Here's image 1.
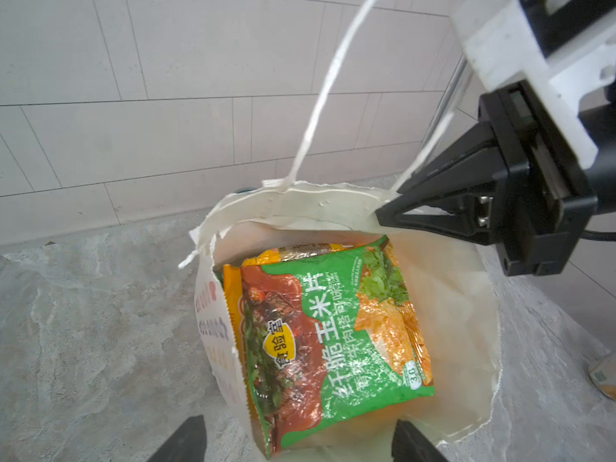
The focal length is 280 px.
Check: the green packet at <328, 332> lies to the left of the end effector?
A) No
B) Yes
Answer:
A
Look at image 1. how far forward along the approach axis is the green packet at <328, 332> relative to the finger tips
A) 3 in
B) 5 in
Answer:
B
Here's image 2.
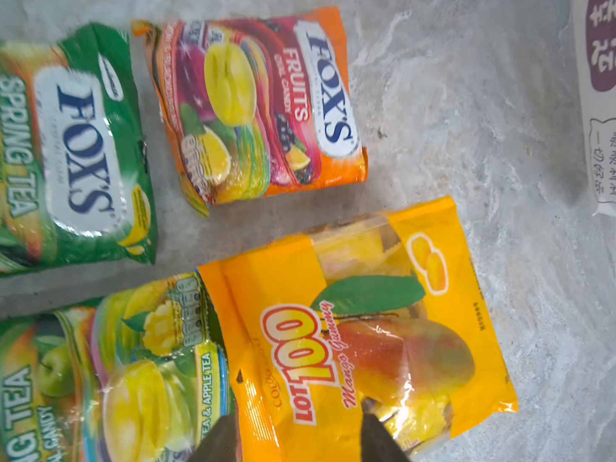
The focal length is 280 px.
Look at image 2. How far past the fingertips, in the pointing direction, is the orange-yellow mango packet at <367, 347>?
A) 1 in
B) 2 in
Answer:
B
